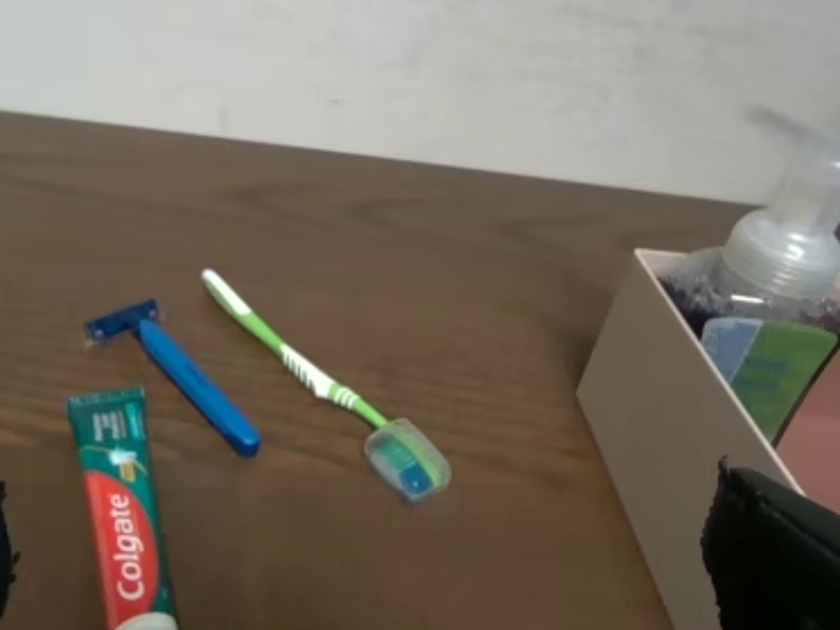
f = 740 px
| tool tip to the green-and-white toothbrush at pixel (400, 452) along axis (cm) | 17.9 |
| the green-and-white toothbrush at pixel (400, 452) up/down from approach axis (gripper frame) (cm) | down: 14.6 |
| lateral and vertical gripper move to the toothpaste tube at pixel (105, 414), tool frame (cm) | left: 10.4, down: 13.0 |
